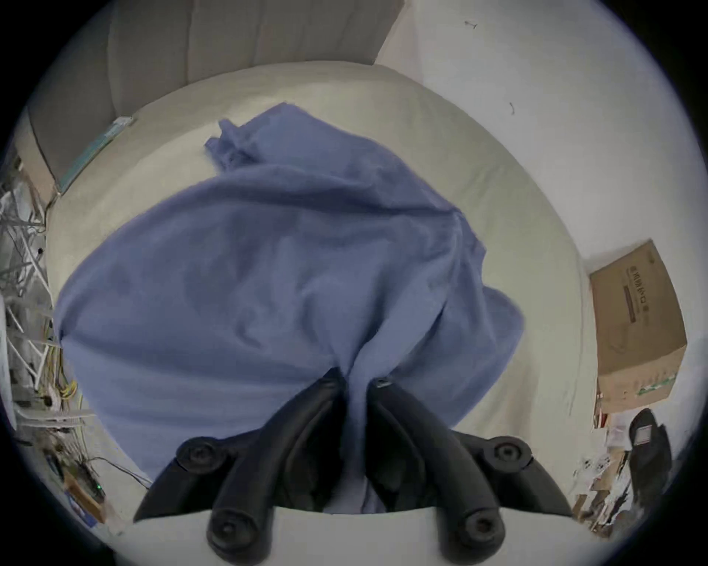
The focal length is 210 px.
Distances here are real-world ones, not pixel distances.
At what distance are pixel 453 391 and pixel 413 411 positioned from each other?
11.3 centimetres

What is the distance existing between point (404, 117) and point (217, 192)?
0.363 meters

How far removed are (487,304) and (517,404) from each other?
5.25 inches

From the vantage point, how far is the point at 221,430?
0.304 ft

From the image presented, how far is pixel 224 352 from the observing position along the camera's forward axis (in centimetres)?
10.9

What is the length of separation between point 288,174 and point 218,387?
158 millimetres

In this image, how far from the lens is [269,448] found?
4.6cm

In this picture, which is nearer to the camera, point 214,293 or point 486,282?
point 214,293

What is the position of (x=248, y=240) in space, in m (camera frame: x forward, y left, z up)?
(0.137, 0.076, 0.031)

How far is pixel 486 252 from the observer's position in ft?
0.748

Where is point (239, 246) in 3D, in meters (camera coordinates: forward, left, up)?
(0.133, 0.081, 0.027)

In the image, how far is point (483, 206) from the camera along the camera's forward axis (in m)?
0.272

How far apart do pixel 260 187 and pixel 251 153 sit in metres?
0.051

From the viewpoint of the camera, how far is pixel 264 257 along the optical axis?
0.137 metres

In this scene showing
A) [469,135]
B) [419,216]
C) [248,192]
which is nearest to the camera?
[248,192]

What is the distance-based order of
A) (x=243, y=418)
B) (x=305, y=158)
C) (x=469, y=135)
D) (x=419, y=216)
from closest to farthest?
(x=243, y=418) < (x=305, y=158) < (x=419, y=216) < (x=469, y=135)

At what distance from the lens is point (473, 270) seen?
0.640ft

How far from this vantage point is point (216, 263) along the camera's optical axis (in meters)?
0.124

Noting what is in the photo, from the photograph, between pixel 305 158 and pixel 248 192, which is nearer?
pixel 248 192

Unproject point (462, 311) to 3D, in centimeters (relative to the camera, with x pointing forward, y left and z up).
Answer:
(17.8, -10.1, -2.6)

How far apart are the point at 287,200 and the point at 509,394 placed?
0.295 metres

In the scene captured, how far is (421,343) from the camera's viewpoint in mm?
162

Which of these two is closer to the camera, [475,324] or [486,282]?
[475,324]
